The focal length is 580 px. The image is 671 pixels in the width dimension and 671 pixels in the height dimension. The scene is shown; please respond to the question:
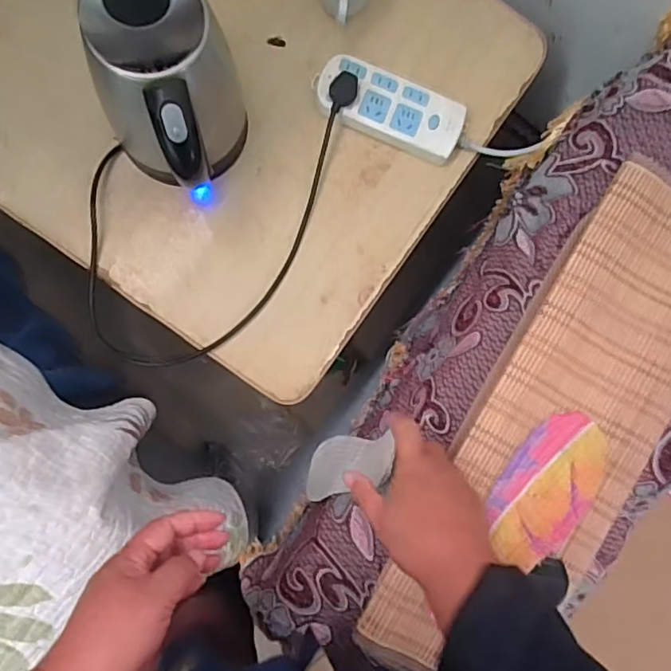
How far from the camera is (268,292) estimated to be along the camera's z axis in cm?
72.3

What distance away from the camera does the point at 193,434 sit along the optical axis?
1158 mm

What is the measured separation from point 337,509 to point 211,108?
43.7cm

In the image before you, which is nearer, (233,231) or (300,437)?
(233,231)

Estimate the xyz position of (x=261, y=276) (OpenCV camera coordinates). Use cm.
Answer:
(-9.1, -7.3, 72.2)

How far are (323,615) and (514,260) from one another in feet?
1.368

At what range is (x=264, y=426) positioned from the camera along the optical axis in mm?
1145

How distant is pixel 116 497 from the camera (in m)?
0.628

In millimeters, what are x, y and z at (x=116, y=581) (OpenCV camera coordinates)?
(-138, 155, 368)

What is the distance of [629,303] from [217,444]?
0.814 meters

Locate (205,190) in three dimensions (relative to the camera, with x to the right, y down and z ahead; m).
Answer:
(-0.156, -0.174, 0.700)

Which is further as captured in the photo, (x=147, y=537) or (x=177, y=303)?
(x=177, y=303)

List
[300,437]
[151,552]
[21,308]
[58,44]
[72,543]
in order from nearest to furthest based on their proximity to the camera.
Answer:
[151,552]
[72,543]
[58,44]
[21,308]
[300,437]

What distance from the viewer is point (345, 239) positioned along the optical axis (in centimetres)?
73.3

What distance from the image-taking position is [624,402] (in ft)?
1.843

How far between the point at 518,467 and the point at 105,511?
16.32 inches

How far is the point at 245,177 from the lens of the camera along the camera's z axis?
28.56 inches

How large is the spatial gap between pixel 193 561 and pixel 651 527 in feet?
2.101

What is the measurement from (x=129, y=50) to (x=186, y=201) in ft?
0.770

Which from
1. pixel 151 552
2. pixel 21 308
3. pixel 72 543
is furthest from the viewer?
pixel 21 308

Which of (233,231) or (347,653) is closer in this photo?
(347,653)

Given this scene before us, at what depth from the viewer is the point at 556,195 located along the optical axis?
63.5cm

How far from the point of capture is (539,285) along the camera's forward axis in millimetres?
600
